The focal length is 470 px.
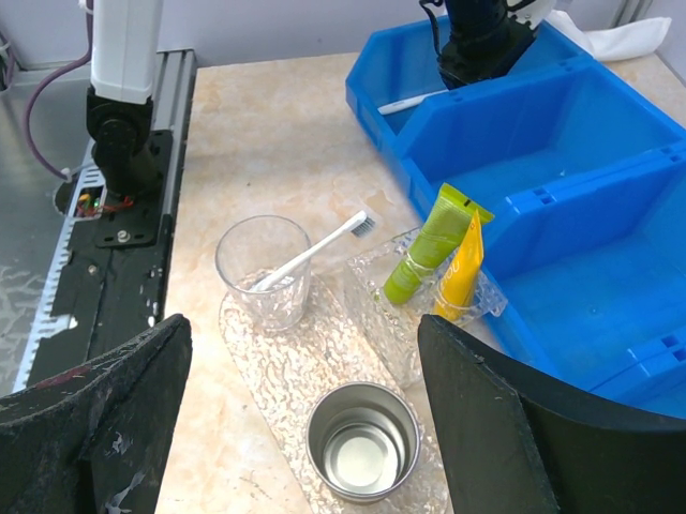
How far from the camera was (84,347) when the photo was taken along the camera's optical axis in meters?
0.441

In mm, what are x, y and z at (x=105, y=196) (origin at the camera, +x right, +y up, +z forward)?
(-295, 75, 559)

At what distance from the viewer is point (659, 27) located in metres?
0.694

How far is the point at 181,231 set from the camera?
0.534 m

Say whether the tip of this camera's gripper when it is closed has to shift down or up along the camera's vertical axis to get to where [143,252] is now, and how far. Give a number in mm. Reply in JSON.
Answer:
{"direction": "up", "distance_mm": 27}

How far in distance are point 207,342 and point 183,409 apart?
0.224 ft

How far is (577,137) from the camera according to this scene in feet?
1.830

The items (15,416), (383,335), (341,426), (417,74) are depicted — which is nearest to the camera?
(15,416)

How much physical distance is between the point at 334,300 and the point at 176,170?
0.282 metres

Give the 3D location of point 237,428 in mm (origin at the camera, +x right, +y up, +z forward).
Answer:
(-93, -151, 402)

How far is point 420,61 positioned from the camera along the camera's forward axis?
61.5cm

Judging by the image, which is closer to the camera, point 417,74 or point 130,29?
point 130,29

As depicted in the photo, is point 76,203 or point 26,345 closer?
point 26,345

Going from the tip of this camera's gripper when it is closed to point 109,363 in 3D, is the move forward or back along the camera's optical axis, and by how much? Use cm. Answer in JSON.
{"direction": "back", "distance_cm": 5.2}

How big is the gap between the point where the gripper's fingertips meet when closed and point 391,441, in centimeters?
24.2

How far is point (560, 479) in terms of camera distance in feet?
0.224

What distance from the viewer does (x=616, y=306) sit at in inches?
18.29

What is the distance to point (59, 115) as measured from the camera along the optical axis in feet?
2.165

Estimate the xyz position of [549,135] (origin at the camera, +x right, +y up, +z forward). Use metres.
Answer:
(0.251, 0.149, 0.578)

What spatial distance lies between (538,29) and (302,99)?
1.034 ft

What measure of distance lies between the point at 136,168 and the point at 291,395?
31.1 centimetres

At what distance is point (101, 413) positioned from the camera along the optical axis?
0.269 ft

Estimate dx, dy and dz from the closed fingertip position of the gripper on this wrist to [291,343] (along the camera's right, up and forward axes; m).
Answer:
(-0.040, -0.062, 0.300)

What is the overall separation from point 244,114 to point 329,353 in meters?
0.389

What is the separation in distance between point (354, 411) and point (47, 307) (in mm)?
345

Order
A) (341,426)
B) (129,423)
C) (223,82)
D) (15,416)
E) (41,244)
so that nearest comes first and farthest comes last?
(15,416), (129,423), (341,426), (41,244), (223,82)

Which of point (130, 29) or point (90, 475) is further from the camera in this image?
point (130, 29)
